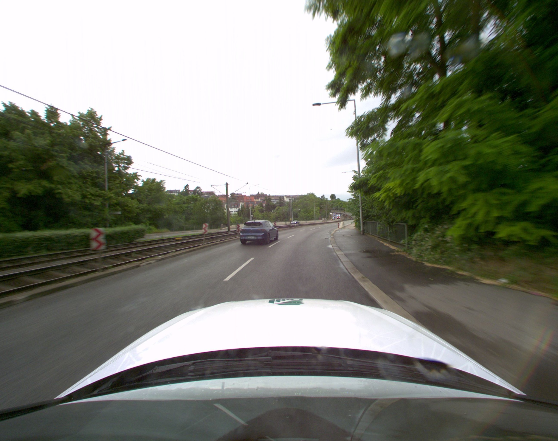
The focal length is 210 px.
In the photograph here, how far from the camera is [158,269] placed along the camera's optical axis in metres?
6.50

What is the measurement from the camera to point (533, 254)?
4113mm

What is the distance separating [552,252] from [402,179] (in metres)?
2.94

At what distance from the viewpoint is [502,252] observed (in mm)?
4318

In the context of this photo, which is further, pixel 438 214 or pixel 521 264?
pixel 438 214

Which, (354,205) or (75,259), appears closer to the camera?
(75,259)

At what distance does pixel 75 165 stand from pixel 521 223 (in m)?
33.2

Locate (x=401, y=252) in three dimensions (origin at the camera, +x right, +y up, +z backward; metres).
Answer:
(4.50, -1.24, -7.92)

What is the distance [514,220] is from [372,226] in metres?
10.4

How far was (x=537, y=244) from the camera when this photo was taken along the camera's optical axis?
4164 mm

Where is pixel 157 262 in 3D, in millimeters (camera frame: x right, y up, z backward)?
(-4513, -1537, -7493)

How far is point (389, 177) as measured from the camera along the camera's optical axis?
544 centimetres

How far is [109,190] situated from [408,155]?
31763mm

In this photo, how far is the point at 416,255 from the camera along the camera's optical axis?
6636 mm

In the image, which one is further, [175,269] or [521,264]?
[175,269]

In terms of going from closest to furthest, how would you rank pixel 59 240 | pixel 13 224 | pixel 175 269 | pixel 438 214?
pixel 175 269 → pixel 438 214 → pixel 59 240 → pixel 13 224

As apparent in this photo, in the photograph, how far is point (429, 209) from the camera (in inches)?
288

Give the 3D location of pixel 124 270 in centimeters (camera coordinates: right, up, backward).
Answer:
(-475, -153, -629)

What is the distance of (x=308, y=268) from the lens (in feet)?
21.0

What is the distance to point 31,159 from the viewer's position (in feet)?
67.1

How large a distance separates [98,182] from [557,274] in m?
34.8

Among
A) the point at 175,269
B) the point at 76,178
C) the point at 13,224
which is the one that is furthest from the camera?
the point at 76,178

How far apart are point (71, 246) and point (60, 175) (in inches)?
493
